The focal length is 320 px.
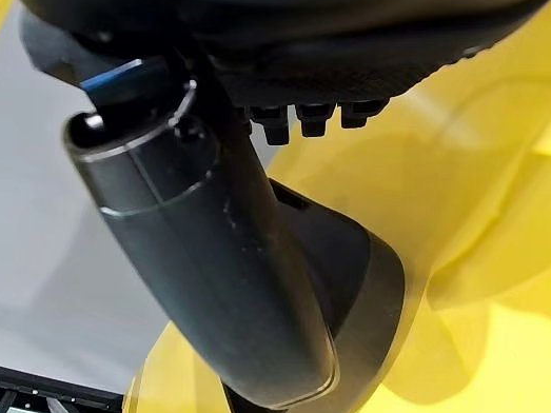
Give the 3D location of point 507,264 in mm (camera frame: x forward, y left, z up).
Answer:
(150, -111, -28)

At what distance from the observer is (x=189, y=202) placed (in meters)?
0.056

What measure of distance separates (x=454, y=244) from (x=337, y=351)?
90 millimetres

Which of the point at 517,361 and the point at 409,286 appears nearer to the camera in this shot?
the point at 517,361

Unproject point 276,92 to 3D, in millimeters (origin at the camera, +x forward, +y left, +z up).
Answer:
(73, 0, 26)

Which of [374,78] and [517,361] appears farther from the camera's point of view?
[517,361]

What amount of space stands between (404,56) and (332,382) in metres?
0.095

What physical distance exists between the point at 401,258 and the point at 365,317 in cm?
6.3

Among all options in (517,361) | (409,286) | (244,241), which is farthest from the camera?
(409,286)

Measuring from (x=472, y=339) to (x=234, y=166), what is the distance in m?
0.149

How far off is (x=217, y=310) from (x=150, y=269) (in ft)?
0.053

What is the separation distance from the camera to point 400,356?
0.560 ft

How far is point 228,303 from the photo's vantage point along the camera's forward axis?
6.6 cm

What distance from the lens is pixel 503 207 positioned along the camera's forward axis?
16.6 cm

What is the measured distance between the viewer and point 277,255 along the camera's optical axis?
0.228 feet

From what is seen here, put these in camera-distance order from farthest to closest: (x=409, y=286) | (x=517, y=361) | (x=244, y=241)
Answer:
(x=409, y=286) > (x=517, y=361) > (x=244, y=241)

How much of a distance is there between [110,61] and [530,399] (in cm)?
17.2

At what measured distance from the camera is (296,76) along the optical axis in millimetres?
66

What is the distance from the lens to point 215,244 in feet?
0.197

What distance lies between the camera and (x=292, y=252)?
75 millimetres

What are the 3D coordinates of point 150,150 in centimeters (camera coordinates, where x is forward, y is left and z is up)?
(5.1, 2.0, 0.9)

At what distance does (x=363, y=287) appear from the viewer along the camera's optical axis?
0.528 ft
